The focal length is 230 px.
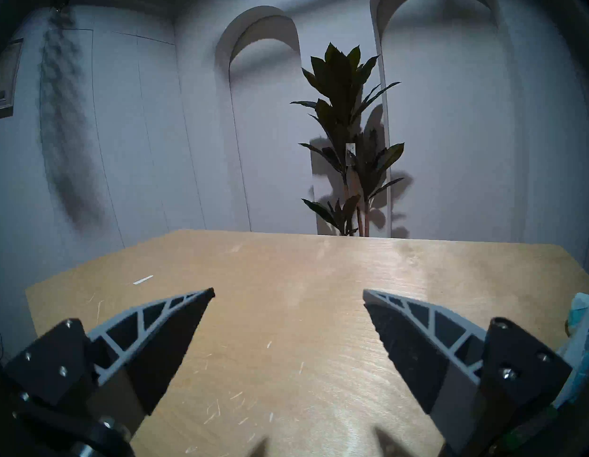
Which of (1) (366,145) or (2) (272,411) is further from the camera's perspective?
(1) (366,145)

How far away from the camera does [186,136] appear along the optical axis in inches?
80.25

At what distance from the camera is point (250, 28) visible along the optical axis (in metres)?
1.691

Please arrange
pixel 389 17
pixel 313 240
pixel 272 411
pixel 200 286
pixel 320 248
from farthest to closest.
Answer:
1. pixel 389 17
2. pixel 313 240
3. pixel 320 248
4. pixel 200 286
5. pixel 272 411

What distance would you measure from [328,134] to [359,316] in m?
1.182

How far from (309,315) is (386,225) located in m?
1.299

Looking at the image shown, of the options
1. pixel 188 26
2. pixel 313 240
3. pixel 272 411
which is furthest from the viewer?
pixel 188 26

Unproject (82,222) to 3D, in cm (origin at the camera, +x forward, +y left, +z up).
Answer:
(130.5, 140.4, 3.9)

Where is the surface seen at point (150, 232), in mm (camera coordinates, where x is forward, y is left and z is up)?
(1785, 1181, -36)

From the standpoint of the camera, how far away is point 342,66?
104.0cm

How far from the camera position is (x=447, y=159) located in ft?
4.415

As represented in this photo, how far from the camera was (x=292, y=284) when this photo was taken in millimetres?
392

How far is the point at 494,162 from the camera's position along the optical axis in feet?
3.973

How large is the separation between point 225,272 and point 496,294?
0.469 meters

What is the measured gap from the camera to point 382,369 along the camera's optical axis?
208 mm

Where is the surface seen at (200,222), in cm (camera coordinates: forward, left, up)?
(224.2, 94.0, 6.4)

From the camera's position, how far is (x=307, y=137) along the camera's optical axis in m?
1.745

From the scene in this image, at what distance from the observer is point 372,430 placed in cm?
15.2

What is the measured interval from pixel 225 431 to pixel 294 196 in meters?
1.838

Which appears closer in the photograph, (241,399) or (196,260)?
(241,399)

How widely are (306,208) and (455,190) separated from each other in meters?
1.072

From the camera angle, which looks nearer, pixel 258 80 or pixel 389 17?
pixel 389 17

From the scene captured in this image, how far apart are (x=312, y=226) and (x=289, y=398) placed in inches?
69.60
